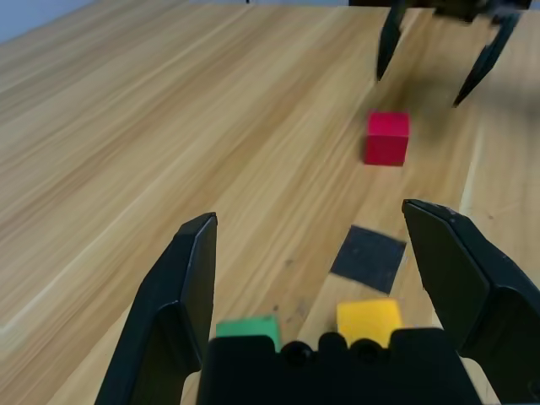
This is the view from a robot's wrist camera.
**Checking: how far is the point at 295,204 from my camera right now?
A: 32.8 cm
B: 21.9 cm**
A: 32.8 cm

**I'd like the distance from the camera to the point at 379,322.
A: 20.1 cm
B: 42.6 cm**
A: 20.1 cm

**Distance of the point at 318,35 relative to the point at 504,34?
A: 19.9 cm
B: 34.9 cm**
B: 34.9 cm

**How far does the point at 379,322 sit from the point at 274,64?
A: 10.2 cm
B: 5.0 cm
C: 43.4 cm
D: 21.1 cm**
C: 43.4 cm

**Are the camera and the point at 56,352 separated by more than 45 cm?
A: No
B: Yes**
A: No

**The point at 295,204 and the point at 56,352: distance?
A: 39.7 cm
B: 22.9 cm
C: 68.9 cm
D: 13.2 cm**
B: 22.9 cm

